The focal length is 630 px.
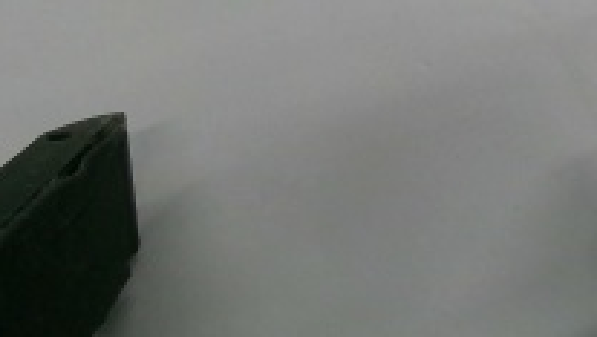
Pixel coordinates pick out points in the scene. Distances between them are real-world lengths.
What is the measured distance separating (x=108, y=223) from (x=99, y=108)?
4.2cm

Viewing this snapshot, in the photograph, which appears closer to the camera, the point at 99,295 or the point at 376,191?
the point at 99,295

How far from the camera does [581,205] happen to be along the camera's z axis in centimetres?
10.7

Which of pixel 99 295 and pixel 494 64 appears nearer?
pixel 99 295

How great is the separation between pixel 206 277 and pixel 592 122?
7.5 centimetres

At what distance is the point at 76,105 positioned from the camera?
12.1cm

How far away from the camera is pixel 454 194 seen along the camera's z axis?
10.9 centimetres

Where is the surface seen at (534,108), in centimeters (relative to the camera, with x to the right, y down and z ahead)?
(4.4, -1.1, 11.5)

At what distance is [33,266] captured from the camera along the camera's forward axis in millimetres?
70

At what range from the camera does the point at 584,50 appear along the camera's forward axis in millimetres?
119

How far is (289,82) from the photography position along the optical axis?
120 millimetres

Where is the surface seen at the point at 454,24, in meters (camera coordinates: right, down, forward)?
(0.031, -0.029, 0.123)

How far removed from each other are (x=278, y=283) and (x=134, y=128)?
4.0 cm

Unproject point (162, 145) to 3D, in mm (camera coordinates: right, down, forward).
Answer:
(-25, -4, 117)

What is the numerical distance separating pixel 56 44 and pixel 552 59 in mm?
99

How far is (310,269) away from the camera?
10.6 cm

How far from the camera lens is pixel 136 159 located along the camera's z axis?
11.6cm

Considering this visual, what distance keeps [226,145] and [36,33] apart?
0.048 meters

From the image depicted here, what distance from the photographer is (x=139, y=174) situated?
0.378ft
